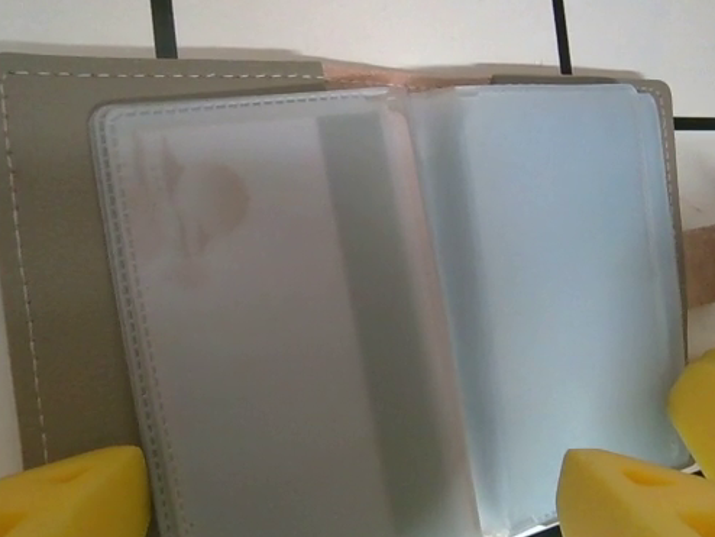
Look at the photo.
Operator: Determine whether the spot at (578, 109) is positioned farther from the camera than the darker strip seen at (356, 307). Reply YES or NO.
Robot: YES
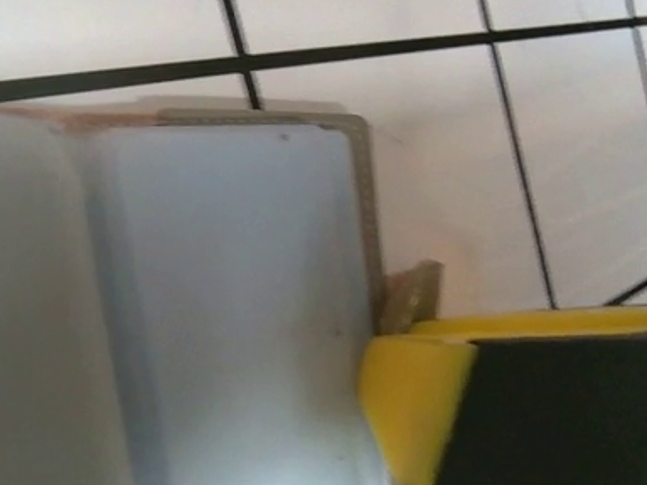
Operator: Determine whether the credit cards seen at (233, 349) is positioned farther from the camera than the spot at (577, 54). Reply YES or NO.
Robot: NO
